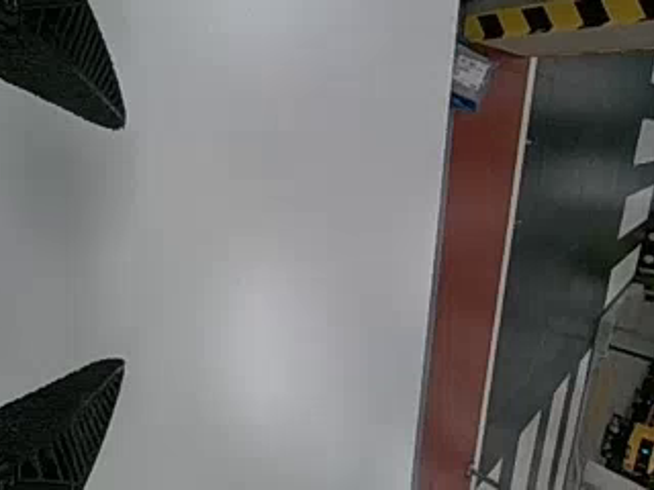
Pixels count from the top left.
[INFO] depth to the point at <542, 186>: 3231 millimeters
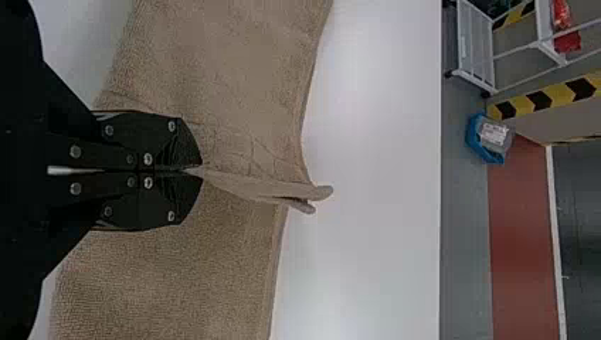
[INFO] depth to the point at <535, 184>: 2318 millimeters
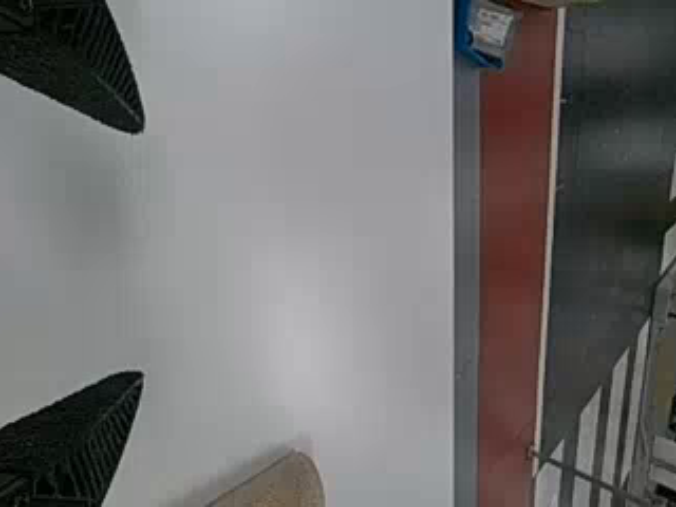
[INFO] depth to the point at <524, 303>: 2742 millimeters
